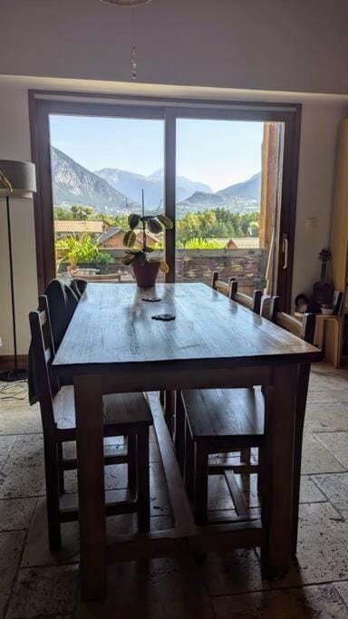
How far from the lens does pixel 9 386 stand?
342 centimetres

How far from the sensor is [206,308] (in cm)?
212

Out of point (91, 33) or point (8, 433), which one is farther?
point (91, 33)

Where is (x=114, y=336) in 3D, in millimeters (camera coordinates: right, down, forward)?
(-211, 97, 1543)

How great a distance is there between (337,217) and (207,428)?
317cm

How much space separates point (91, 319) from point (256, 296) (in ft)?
2.57

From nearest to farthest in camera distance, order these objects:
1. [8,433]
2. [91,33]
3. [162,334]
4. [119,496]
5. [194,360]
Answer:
1. [194,360]
2. [162,334]
3. [119,496]
4. [8,433]
5. [91,33]

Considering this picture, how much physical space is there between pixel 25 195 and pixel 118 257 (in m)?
1.04

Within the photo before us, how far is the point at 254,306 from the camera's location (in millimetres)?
2094

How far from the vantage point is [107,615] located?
4.43ft

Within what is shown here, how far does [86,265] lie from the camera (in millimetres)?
4082

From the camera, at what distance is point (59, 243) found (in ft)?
13.0

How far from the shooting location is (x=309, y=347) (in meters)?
1.40

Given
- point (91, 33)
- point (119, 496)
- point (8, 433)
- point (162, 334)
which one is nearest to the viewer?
point (162, 334)

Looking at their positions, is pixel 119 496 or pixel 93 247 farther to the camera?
pixel 93 247

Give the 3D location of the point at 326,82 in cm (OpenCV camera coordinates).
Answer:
(130, -194, 371)

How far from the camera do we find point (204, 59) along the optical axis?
11.6 ft

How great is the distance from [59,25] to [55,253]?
5.86ft

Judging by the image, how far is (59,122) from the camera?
12.4ft

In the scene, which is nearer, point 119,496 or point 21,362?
point 119,496

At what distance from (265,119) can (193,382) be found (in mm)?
3416

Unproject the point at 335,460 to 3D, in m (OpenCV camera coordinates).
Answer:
(0.86, 0.80, 2.30)

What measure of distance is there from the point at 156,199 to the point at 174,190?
0.19 m
